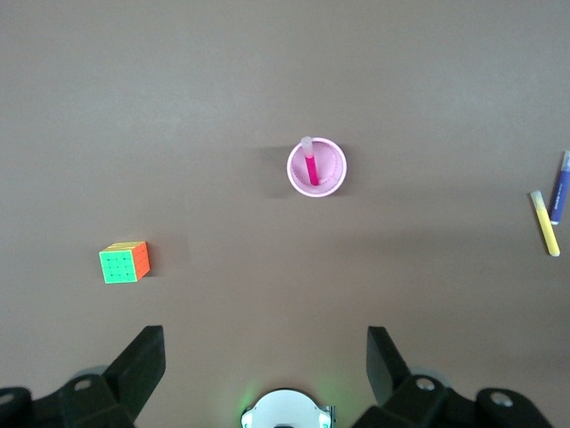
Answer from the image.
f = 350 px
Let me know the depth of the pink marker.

About 56.1 cm

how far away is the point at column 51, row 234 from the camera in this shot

About 66.3 cm

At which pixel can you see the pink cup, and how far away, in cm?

column 332, row 181, 56.8 cm

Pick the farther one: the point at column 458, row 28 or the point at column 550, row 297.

The point at column 550, row 297

